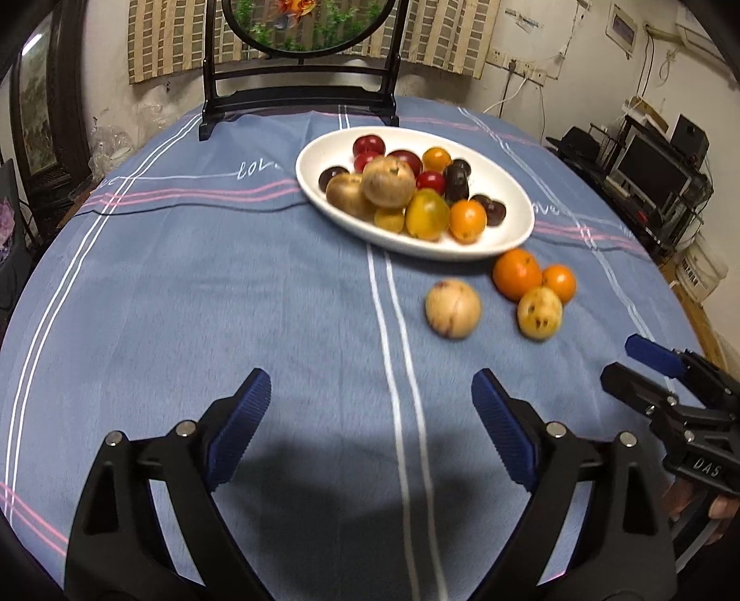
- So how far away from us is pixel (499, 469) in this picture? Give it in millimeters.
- 130 mm
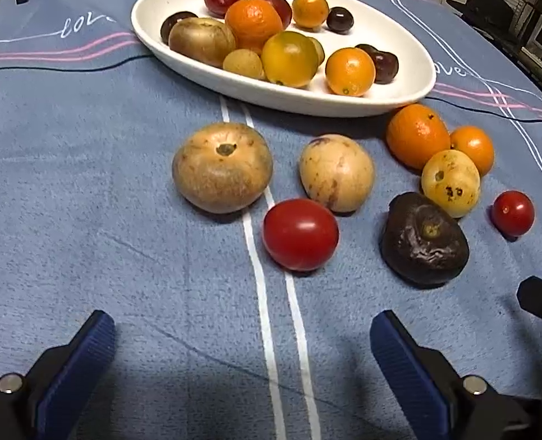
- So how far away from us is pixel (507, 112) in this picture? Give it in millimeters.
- 302 mm
